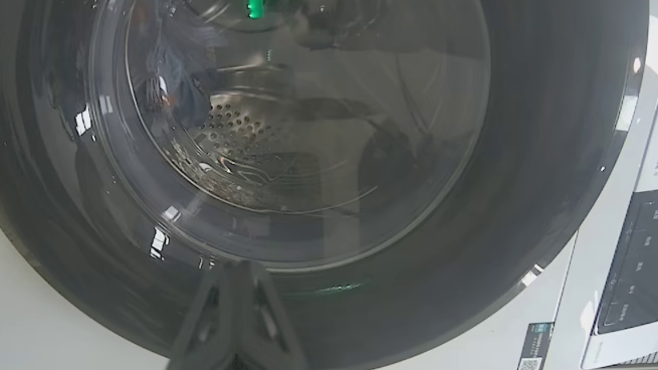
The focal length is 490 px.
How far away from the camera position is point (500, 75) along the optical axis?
0.37 metres

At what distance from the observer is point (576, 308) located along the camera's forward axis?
0.50m

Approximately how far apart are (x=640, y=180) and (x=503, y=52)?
0.19 meters

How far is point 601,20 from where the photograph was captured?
34.3 centimetres

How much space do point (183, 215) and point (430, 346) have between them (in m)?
0.24

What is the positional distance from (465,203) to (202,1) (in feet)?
0.83

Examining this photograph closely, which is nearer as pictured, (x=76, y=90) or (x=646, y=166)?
(x=76, y=90)

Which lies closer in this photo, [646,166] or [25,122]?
[25,122]

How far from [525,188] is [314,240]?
170 millimetres

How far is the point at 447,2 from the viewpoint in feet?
1.21

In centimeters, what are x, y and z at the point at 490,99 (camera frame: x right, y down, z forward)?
(11.7, -6.1, 38.2)

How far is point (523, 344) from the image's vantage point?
1.686 feet

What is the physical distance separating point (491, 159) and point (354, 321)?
0.17 meters

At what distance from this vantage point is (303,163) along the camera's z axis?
416mm

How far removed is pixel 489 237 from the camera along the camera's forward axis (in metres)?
0.40

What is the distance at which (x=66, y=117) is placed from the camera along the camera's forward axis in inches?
13.79

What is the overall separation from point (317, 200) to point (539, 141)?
172 mm

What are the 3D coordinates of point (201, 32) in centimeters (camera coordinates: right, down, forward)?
(-9.6, -11.5, 37.0)

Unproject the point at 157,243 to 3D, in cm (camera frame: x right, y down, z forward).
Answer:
(-14.6, 5.1, 40.2)

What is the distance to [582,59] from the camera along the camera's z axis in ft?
1.15
